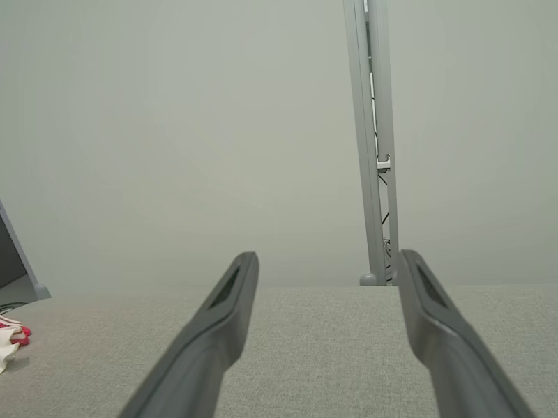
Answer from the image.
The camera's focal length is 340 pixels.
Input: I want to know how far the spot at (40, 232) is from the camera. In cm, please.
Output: 97.7 centimeters.
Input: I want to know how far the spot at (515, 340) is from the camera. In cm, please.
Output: 29.4 centimeters.
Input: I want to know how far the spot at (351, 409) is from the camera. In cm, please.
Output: 25.9 centimeters.
